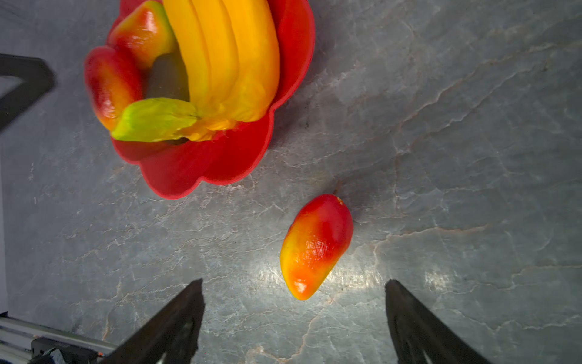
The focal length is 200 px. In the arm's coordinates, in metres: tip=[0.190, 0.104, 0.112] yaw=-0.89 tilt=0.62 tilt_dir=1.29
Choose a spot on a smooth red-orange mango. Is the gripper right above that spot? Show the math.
Smooth red-orange mango: at (318, 238)
Spot straight below the gripper: (321, 252)
Error right in the image ≈ -0.002 m
Error up in the image ≈ 0.008 m
Image right, in the arm's axes = (cos(yaw), sin(yaw)) = (cos(-0.89), sin(-0.89)) = (0.629, -0.777)
Image up, in the arm's axes = (-sin(yaw), cos(yaw)) = (0.777, 0.629)
Move = error right · image right + error up · image up = -0.002 · (0.629, -0.777) + 0.008 · (0.777, 0.629) = (0.005, 0.007) m
New position = tip + move = (0.190, 0.104) + (0.005, 0.007) = (0.195, 0.111) m
Length of the move = √(0.005² + 0.007²) = 0.009 m
Lined up (within 0.02 m)? 0.009 < 0.02, so yes
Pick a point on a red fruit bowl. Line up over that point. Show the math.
Red fruit bowl: at (221, 161)
Spot straight below the gripper: (321, 252)
Error right in the image ≈ -0.102 m
Error up in the image ≈ 0.066 m
Image right, in the arm's axes = (cos(yaw), sin(yaw)) = (cos(-0.89), sin(-0.89)) = (0.629, -0.777)
Image up, in the arm's axes = (-sin(yaw), cos(yaw)) = (0.777, 0.629)
Move = error right · image right + error up · image up = -0.102 · (0.629, -0.777) + 0.066 · (0.777, 0.629) = (-0.013, 0.121) m
New position = tip + move = (0.190, 0.104) + (-0.013, 0.121) = (0.177, 0.225) m
Length of the move = √((-0.013)² + 0.121²) = 0.122 m
Lined up to begin with (within 0.02 m)? 0.122 ≥ 0.02, so no
